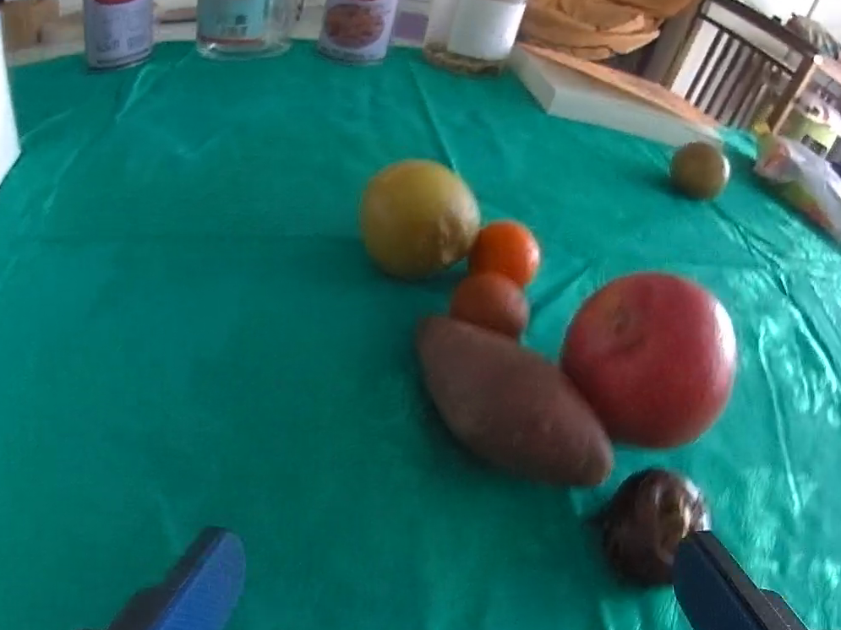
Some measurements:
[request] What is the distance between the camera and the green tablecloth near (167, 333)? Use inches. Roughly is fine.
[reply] Roughly 7 inches from the viewpoint.
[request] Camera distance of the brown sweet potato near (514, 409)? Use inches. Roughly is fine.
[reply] About 6 inches.
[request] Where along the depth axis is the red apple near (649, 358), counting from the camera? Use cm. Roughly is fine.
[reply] Close to 16 centimeters.
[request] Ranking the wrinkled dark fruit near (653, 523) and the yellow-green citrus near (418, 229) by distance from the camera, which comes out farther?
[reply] Farther: the yellow-green citrus
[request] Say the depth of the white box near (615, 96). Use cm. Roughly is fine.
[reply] Around 41 centimeters.
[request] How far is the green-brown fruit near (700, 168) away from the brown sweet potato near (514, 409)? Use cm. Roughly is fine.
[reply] About 31 centimeters apart.
